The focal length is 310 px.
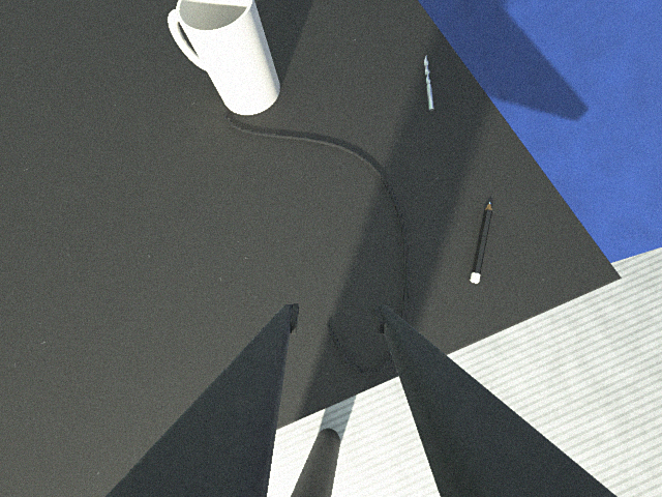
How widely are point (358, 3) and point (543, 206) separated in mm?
362

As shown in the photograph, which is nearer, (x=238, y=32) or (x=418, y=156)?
(x=238, y=32)

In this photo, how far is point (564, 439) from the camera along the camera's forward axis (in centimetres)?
104.5

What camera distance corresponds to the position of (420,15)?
16.07 inches

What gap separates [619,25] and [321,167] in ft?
1.583

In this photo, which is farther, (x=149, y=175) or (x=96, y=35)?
(x=96, y=35)

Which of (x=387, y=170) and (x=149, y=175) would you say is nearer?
(x=387, y=170)

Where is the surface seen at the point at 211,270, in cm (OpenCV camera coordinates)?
(-12.8, 2.4, 32.8)

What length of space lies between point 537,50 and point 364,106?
1.439 ft

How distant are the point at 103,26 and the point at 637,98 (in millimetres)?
793

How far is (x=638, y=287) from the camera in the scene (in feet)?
3.822

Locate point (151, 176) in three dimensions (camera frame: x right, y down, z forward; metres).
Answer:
(-0.216, -0.087, 0.370)

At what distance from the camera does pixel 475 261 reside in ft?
0.990

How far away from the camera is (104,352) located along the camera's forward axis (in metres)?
0.312

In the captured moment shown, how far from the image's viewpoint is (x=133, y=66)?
0.425 metres

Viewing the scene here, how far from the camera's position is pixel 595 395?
1.075 m

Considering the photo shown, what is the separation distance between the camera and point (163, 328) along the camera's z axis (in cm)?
31.4

